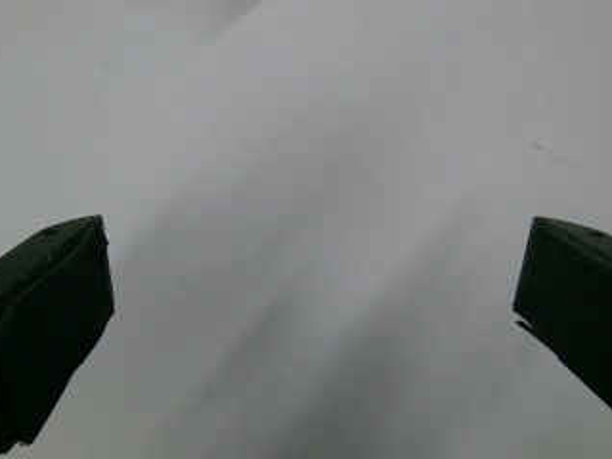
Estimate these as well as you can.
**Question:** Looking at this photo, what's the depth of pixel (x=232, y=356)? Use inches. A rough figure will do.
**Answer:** 5 in

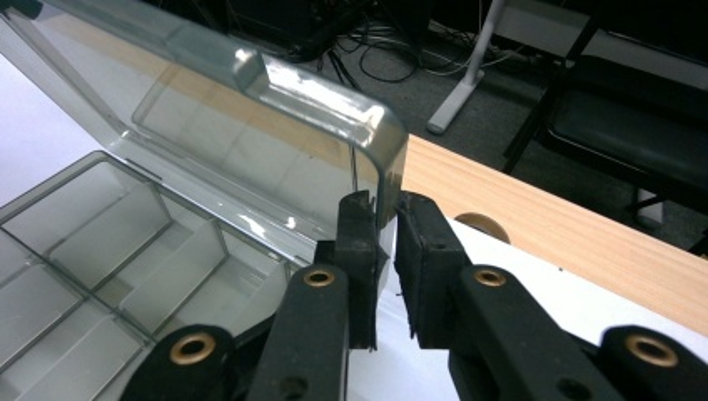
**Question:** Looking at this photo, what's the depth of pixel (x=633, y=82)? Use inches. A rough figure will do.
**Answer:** 33 in

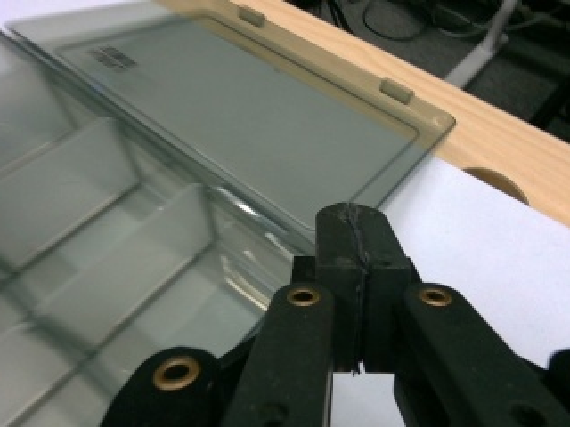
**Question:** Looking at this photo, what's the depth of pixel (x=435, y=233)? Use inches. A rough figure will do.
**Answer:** 7 in

